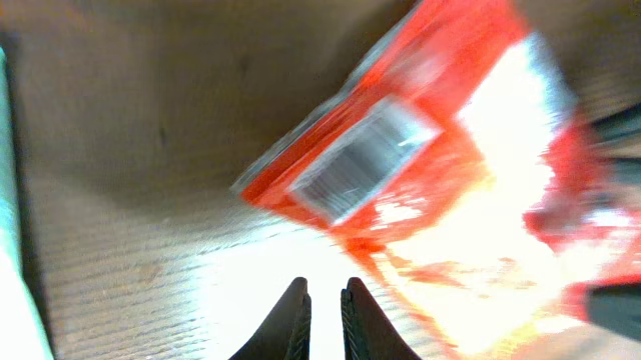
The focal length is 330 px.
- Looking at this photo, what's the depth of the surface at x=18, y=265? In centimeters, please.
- The depth is 11.0 cm.
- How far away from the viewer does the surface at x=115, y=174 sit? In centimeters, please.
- 11.1 cm or so.
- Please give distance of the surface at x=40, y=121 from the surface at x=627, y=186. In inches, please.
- Somewhere around 8.8 in.
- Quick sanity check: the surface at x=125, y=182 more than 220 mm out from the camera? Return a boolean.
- False
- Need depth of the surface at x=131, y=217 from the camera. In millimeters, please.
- Roughly 115 mm.
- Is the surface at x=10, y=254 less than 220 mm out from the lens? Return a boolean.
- True
